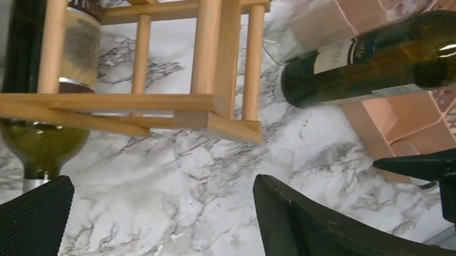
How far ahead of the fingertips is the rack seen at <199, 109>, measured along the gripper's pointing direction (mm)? 39mm
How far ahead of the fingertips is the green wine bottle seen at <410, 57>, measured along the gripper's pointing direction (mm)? 172mm
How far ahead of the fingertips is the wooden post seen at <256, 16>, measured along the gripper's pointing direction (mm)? 168mm
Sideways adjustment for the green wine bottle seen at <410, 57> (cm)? right 22.3cm
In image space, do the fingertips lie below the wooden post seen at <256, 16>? yes
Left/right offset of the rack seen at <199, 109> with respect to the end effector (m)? right 0.018m
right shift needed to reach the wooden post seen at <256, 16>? yes
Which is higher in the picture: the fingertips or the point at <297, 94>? the point at <297, 94>
